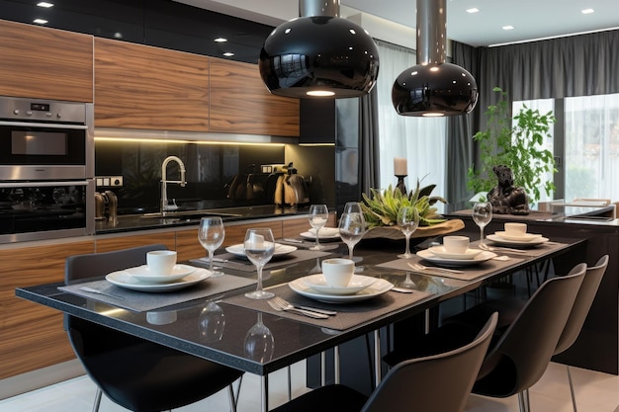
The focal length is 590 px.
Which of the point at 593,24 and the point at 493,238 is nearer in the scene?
the point at 493,238

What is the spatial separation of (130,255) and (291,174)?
281 cm

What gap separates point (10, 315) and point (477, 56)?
19.6ft

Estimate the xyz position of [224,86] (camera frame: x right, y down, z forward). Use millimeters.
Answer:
(-603, -853, 4195)

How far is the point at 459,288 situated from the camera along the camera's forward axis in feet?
5.69

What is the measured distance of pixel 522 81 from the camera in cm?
692

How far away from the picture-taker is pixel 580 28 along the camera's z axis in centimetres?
612

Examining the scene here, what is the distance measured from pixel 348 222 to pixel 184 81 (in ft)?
7.67

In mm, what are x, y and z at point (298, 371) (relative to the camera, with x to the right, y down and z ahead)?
(-62, 912, 3232)

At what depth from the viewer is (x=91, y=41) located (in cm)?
331

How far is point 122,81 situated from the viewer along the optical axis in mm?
3531

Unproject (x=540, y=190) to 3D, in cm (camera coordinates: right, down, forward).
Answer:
(277, -19, 706)

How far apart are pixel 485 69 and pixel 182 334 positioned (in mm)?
6623

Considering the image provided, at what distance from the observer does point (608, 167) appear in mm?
6414

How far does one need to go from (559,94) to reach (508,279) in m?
4.01

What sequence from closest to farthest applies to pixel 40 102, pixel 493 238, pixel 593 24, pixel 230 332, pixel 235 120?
pixel 230 332
pixel 493 238
pixel 40 102
pixel 235 120
pixel 593 24

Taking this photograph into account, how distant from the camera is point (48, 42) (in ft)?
10.2

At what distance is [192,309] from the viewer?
4.87 feet

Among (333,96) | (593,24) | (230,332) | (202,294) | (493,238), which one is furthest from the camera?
(593,24)

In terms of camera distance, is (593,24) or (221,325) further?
(593,24)

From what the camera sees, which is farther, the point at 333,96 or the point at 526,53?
the point at 526,53

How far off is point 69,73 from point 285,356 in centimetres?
263

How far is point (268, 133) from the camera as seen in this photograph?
462 cm
